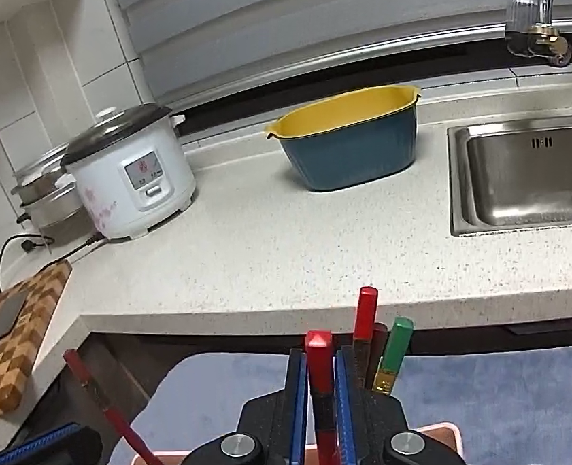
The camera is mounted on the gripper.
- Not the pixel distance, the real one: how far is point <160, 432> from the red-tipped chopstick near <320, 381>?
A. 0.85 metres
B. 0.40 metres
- B
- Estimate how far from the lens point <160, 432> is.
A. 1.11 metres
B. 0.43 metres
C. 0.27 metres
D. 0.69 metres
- B
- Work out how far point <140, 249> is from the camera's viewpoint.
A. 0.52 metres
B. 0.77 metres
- B
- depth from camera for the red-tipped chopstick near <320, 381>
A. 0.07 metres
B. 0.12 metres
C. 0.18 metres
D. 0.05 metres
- B
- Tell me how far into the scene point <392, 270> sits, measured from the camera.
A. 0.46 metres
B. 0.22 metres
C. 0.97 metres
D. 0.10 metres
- A
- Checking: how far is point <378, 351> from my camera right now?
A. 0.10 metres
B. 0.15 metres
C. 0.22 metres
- B
